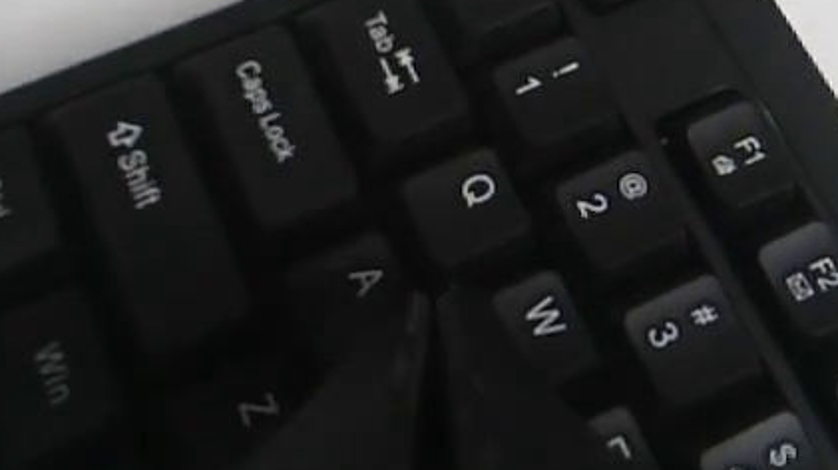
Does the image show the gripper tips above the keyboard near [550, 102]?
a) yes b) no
b
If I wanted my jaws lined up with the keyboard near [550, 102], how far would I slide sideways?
right: 1.7 cm
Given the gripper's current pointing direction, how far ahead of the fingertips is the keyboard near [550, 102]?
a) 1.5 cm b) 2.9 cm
b
